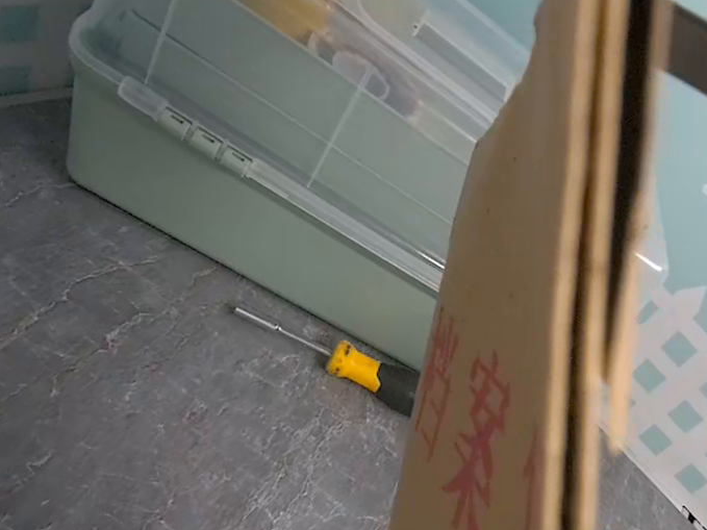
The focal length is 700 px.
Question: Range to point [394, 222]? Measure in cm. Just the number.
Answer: 52.2

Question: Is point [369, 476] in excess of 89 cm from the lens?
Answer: No.

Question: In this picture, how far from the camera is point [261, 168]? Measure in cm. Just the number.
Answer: 51.4

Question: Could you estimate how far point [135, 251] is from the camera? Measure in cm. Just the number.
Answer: 57.0

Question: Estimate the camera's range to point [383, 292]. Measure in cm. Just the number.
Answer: 55.2

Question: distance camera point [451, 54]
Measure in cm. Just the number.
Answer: 53.2

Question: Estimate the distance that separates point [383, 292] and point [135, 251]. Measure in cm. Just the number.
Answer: 17.7

